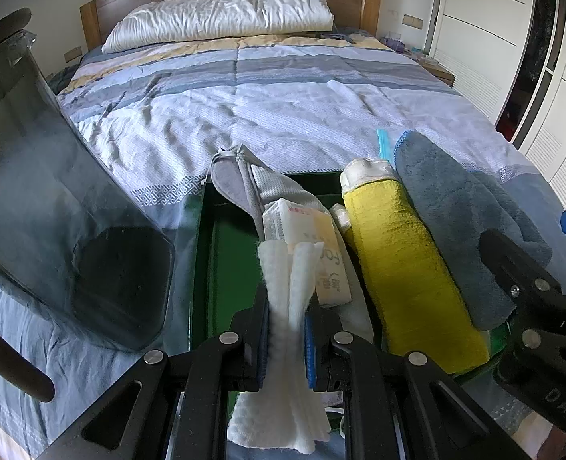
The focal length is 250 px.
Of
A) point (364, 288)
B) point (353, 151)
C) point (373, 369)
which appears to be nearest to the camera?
point (373, 369)

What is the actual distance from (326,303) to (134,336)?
14.7 cm

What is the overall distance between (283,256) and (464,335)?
13.9 cm

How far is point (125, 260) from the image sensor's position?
142 mm

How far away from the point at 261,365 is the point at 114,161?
0.36 metres

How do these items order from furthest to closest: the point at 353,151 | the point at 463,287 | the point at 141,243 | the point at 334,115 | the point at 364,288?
the point at 334,115, the point at 353,151, the point at 364,288, the point at 141,243, the point at 463,287

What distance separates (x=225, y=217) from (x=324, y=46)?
0.85 metres

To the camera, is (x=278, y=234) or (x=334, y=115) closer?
(x=278, y=234)

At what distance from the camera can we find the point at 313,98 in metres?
0.40

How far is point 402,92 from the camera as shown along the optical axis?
465 millimetres

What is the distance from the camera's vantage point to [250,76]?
0.49 meters

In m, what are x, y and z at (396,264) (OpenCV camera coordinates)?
(0.083, 0.025, 0.166)

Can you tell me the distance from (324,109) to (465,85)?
1.40 metres

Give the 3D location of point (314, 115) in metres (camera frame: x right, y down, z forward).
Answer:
(0.048, -0.175, 0.349)

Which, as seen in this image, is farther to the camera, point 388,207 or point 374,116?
point 374,116

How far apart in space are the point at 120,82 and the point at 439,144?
0.92 meters

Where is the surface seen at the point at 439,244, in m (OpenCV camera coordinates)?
(0.117, 0.010, 0.160)

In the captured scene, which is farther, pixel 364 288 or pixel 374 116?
pixel 374 116

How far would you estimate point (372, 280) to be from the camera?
0.18 metres

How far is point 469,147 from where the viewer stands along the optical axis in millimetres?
339

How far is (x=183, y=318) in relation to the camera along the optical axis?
0.595 feet

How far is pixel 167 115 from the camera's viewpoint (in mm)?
368

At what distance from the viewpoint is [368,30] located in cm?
106.3
